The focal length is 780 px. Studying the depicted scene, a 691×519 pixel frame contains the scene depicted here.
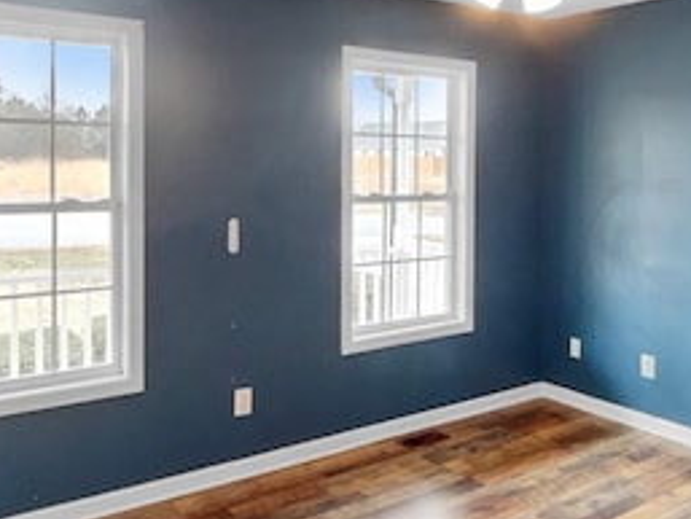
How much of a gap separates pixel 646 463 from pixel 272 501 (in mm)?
1893

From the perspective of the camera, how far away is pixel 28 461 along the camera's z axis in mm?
3255

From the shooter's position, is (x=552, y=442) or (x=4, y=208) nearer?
(x=4, y=208)

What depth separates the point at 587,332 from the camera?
469 centimetres

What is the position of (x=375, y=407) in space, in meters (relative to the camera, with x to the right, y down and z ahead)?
(0.18, 0.81, 4.27)

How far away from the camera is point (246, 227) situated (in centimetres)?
376

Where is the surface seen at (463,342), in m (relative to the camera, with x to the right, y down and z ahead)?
(0.72, 0.50, 4.61)

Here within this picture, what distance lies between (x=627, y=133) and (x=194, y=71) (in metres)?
2.46

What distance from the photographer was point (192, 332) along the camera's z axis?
3636 mm

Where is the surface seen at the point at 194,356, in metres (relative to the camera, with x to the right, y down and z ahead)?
(-0.68, 0.45, 3.65)

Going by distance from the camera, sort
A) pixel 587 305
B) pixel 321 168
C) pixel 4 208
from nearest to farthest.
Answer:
pixel 4 208
pixel 321 168
pixel 587 305

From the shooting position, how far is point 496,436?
4300mm

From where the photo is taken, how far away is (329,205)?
401 centimetres

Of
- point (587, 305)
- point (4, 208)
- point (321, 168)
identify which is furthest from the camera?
point (587, 305)

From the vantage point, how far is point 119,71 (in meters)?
3.42

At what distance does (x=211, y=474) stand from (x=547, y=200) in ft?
8.72

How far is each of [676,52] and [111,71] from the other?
2.89 meters

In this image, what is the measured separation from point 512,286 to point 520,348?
1.34 feet

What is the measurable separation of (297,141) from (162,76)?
2.37ft

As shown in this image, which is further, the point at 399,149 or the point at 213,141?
the point at 399,149

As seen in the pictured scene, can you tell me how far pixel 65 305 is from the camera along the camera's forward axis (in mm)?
3404

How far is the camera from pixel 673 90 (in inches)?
162

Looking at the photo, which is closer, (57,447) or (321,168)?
(57,447)
